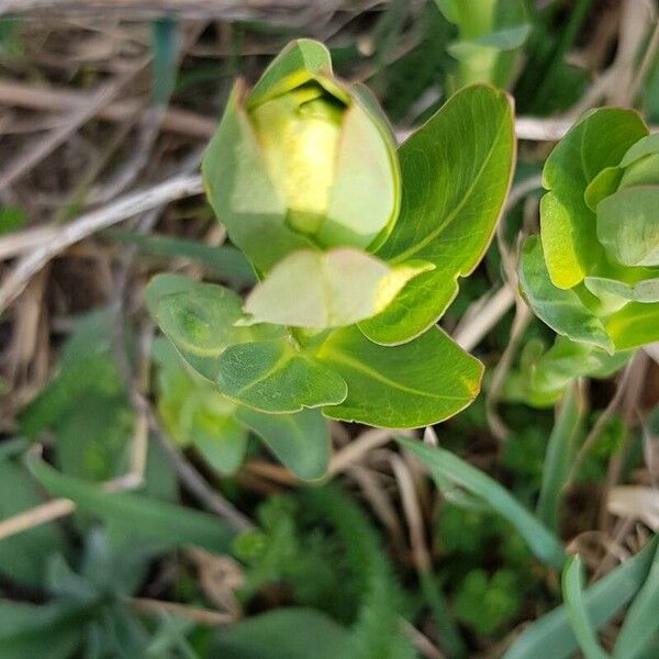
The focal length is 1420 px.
Identify the one closer to the camera: the dry straw stem near x=180, y=611 or the yellow-green bract near x=302, y=163. Answer in a sentence. The yellow-green bract is closer to the camera.
Does the yellow-green bract near x=302, y=163 measure less than 1 centimeter from side to side? Answer yes or no. no
Jaw opening for the grass blade near x=137, y=511? Answer in a sentence. It measures about 0.7 centimeters.
Whats the length of the broad oval leaf near x=447, y=205
Tell me briefly. 3.7 centimeters end to end.
